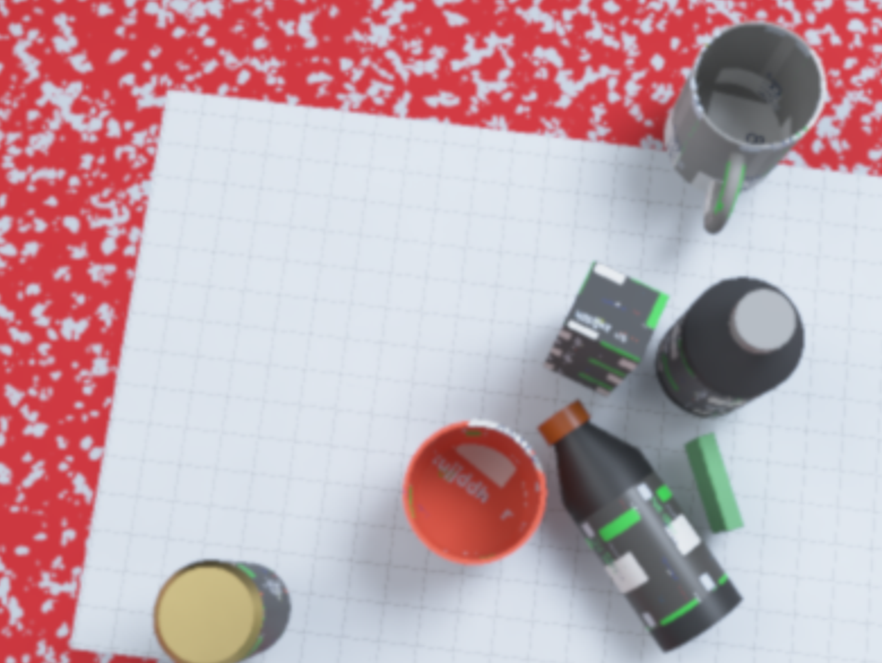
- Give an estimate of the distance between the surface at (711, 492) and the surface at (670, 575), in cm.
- 5.8 cm.
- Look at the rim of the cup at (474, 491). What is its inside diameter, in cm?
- 7.1 cm.
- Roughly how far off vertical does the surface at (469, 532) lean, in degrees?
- 90 degrees.
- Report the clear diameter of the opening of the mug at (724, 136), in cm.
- 7.1 cm.
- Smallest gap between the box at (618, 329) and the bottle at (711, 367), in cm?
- 1.5 cm.
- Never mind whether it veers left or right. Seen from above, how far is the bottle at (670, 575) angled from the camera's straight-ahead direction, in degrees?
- 34 degrees.
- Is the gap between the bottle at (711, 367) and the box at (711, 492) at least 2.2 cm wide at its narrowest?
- No.
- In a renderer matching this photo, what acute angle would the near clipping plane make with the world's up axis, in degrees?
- 80 degrees.
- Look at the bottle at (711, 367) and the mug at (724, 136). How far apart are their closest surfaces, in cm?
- 3.7 cm.
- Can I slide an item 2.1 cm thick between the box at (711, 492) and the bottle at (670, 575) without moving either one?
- No.
